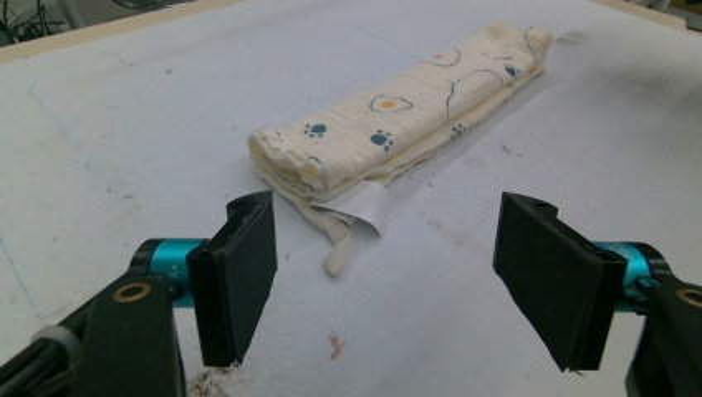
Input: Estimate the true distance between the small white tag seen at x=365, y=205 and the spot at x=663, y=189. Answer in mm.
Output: 216 mm.
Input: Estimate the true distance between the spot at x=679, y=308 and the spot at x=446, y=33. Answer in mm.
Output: 392 mm.
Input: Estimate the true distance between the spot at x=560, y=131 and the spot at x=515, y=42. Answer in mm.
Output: 101 mm.
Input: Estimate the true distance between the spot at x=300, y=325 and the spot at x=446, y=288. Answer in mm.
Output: 77 mm.
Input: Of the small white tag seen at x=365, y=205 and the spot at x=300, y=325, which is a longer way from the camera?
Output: The small white tag seen at x=365, y=205.
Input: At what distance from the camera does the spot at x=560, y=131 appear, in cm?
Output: 28.6 cm.
